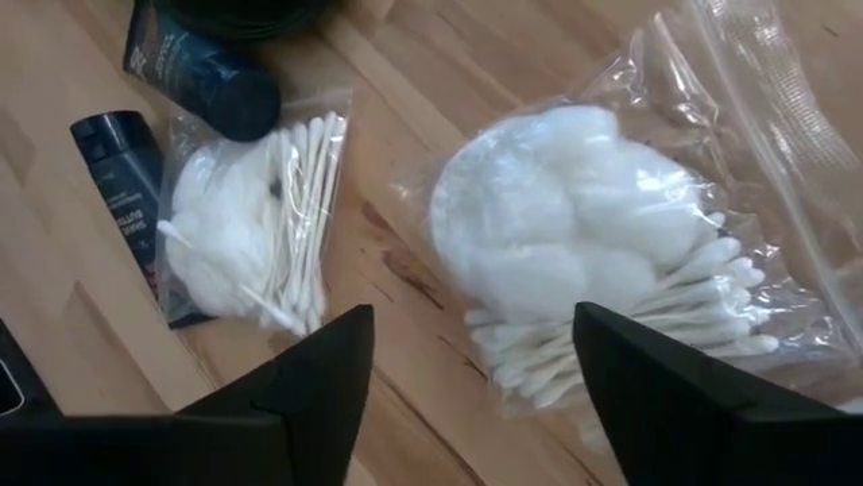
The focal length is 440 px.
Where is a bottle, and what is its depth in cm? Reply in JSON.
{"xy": [202, 74], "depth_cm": 16.1}
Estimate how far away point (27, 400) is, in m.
0.286
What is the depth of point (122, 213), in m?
0.197
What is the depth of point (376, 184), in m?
0.168
